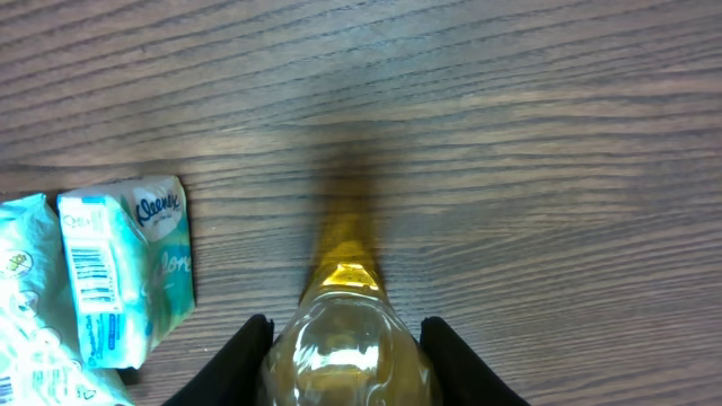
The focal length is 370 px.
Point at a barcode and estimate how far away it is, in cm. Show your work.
Location: (91, 258)
Edge pixels: (74, 281), (116, 274)
Size in the image = sqrt((116 - 74)**2 + (281 - 274)**2) = 43 px
True size ~ 1.6 cm
Depth = focal length * true size / size in the image = 370 * 1.6 / 43 = 13.8 cm
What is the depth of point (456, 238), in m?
0.19
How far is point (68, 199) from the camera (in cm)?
13.1
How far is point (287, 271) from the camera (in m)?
0.19
